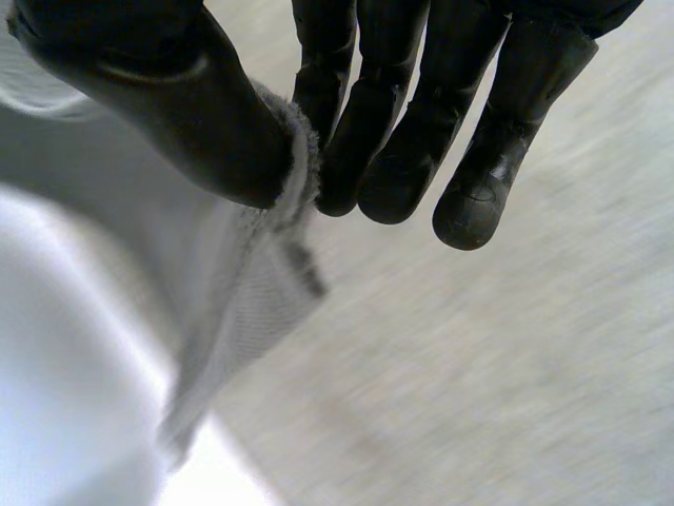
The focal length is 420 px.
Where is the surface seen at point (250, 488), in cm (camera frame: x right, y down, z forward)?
(-11.1, 32.0, 55.2)

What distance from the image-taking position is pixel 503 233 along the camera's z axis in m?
0.52

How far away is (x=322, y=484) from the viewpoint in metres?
0.57

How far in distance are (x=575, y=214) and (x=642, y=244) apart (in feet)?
0.27

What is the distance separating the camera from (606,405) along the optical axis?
494 mm

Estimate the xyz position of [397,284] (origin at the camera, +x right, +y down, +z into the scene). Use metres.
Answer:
(0.085, 0.046, 0.551)

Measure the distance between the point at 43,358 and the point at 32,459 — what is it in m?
0.11

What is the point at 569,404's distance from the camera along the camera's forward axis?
0.50 m

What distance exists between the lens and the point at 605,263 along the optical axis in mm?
498

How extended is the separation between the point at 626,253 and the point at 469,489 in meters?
0.35

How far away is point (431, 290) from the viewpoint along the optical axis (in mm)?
541

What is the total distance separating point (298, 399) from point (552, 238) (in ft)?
1.29

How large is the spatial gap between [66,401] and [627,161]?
0.70 meters

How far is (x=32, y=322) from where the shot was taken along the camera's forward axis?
1.586 feet

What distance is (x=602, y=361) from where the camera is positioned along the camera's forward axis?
496mm

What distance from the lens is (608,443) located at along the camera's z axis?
0.49 m

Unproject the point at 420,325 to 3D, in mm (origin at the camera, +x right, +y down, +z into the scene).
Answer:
(114, 99, 543)

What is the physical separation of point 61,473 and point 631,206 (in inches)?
26.78
